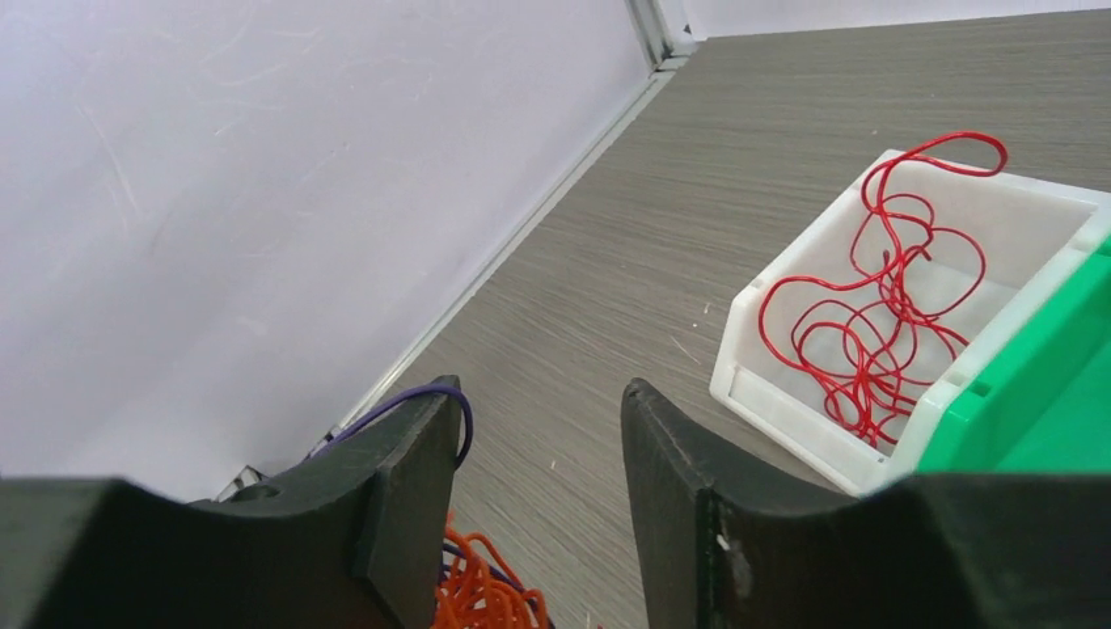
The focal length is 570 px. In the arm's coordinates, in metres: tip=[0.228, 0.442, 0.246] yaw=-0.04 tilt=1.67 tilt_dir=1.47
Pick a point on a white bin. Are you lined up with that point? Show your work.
White bin: at (1035, 222)
Spot straight below the gripper: below the picture
Gap right in the picture ≈ 0.205 m
Gap up in the picture ≈ 0.146 m
Picture right, in the arm's axes = (cos(yaw), sin(yaw)) = (cos(-0.04), sin(-0.04)) = (0.999, -0.040)
Picture up, in the arm's axes = (-sin(yaw), cos(yaw)) = (0.040, 0.999)
Move = gap right * picture right + gap up * picture up = 0.205 * (0.999, -0.040) + 0.146 * (0.040, 0.999) = (0.211, 0.138) m
Goal = tip + move = (0.228, 0.442) + (0.211, 0.138) = (0.439, 0.580) m
Distance to move = sqrt(0.211^2 + 0.138^2) = 0.252 m
Lined up (within 0.02 m)? 0.252 >= 0.02, so no
